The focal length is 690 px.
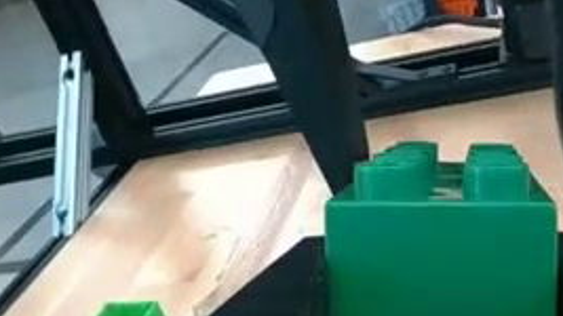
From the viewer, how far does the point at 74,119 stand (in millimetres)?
562

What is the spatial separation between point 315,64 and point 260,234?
12.47 inches

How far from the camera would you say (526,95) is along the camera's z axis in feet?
1.563

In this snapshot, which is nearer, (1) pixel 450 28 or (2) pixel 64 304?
(2) pixel 64 304

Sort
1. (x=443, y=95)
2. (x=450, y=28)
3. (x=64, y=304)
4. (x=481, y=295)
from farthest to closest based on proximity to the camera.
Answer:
1. (x=450, y=28)
2. (x=443, y=95)
3. (x=64, y=304)
4. (x=481, y=295)

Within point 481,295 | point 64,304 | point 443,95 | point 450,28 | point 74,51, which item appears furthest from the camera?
point 450,28

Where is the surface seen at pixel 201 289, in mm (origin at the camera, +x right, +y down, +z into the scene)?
(-45, 77, 408)

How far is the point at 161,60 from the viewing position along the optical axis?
3.595 metres

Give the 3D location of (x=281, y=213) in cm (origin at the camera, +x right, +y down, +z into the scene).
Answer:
(0.2, 3.6, 45.1)

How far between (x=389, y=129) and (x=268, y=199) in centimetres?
10.4

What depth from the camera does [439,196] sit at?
9.7 cm

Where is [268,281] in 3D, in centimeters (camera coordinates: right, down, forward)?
(-0.1, 1.6, 8.7)

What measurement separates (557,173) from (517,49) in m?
0.136

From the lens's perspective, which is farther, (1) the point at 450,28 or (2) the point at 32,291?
(1) the point at 450,28

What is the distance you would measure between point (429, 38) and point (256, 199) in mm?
245

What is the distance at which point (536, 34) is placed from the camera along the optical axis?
474mm

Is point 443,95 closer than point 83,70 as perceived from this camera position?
Yes

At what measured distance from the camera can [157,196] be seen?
53.8 cm

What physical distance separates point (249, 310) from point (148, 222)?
44.1 centimetres

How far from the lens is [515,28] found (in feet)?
1.566

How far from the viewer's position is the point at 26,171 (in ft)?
2.185

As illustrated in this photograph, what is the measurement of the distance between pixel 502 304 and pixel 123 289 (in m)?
0.375

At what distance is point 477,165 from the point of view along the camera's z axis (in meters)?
0.096
